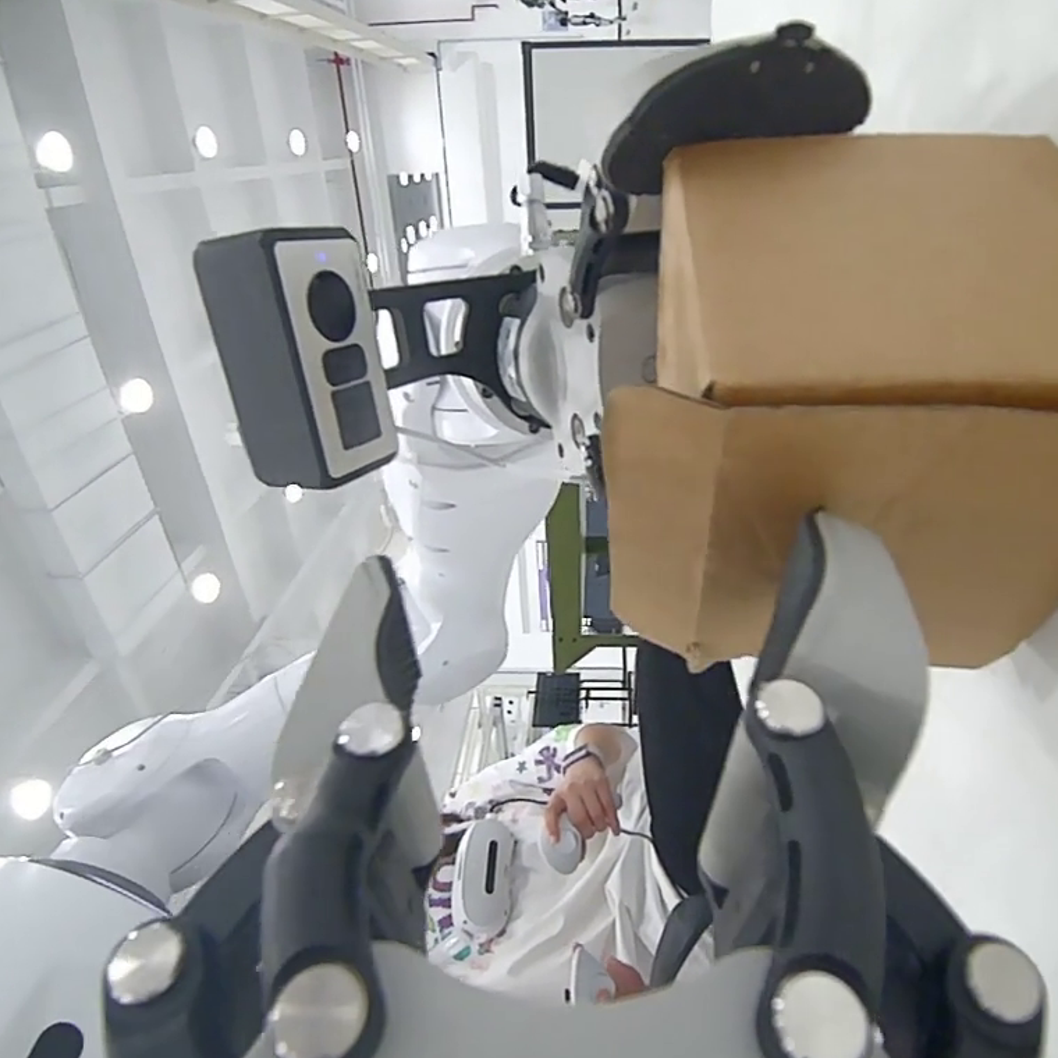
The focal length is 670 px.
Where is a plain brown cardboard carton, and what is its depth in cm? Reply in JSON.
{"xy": [912, 334], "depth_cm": 9.8}
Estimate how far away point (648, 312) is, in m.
0.180
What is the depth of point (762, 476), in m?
0.105
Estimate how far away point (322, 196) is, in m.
6.477
